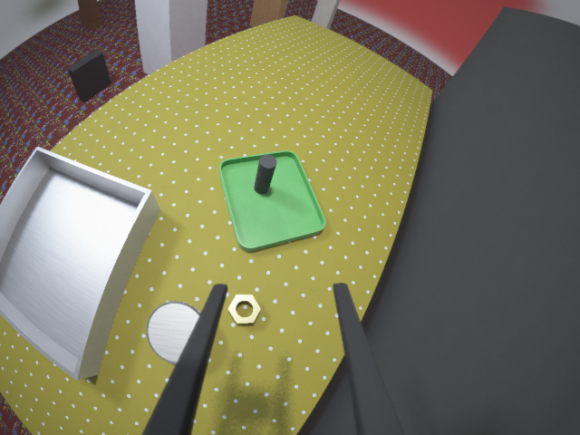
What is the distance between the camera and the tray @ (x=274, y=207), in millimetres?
412 mm
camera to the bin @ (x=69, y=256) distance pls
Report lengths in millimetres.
286 mm
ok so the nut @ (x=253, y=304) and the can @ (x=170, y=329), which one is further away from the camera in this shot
the nut
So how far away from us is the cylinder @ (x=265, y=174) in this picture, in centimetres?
36.6 cm
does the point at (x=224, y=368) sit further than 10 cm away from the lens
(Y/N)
Y
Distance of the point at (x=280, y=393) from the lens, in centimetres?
28.9 cm
